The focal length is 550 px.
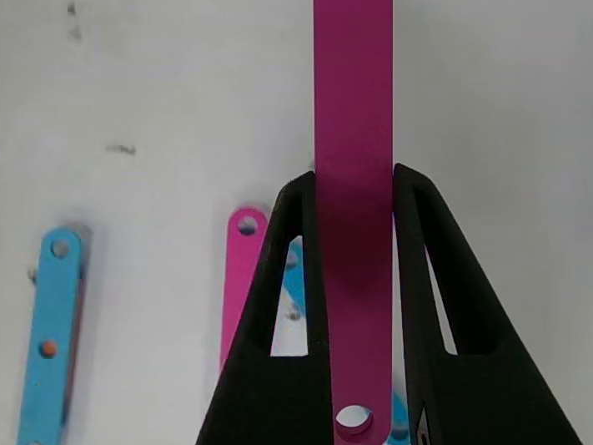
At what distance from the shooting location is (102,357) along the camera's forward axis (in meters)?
0.279

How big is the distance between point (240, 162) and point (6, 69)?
132mm

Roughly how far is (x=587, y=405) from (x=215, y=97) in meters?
0.246

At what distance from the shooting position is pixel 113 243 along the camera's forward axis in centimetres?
28.0

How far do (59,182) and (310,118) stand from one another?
0.133 m

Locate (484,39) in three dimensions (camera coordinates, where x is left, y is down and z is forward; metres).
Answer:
(-0.097, -0.095, 0.277)

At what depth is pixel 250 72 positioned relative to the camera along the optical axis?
280 mm

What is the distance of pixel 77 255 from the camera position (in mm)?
268

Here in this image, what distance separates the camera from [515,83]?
0.276 metres

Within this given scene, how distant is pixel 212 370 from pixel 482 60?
211 millimetres

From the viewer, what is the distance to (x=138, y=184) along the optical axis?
0.920 ft

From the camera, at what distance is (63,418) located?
279 millimetres

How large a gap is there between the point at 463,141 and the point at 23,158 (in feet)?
0.744

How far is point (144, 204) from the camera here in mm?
280

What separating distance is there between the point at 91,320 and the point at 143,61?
0.135 metres

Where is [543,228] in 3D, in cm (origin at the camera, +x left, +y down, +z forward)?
(-12.6, 0.3, 27.4)

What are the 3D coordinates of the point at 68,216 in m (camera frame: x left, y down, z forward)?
(0.117, -0.003, 0.281)

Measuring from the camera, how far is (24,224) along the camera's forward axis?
0.925ft
